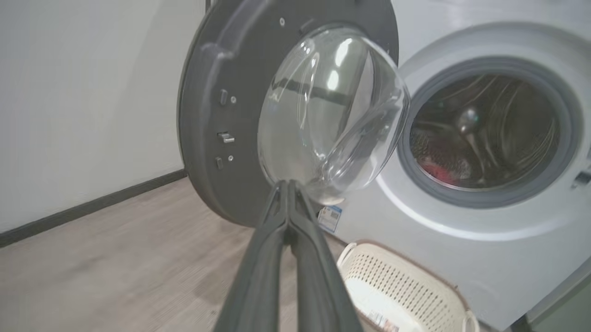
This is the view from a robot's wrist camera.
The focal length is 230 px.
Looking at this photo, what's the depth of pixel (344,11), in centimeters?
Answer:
Somewhere near 29.6 centimeters.
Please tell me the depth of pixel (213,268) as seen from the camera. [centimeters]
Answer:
Around 66.7 centimeters.
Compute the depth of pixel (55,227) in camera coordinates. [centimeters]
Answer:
It's roughly 72.1 centimeters from the lens.
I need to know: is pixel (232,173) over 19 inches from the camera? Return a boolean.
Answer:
false
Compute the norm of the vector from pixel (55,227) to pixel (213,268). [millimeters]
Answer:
About 574 millimeters, straight-line.
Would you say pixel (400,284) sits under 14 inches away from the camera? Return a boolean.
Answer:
false
